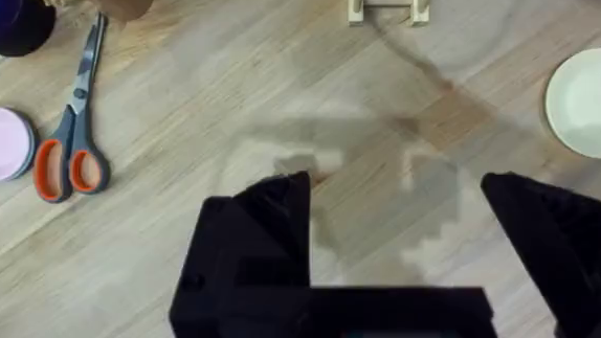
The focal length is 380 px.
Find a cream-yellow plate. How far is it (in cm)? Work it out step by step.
Pixel: (598, 86)
Opposite edges: (596, 49), (596, 157)
Apparent size = 157 - 49 = 108 px
True size ~ 11.2 cm
Depth = focal length * true size / apparent size = 380 * 11.2 / 108 = 39.4 cm
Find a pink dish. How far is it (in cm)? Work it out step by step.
Pixel: (4, 140)
Opposite edges: (5, 109), (5, 179)
Apparent size = 179 - 109 = 70 px
True size ~ 7.5 cm
Depth = focal length * true size / apparent size = 380 * 7.5 / 70 = 40.7 cm
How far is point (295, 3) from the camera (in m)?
0.42
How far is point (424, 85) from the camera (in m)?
0.41
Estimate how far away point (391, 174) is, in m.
0.41
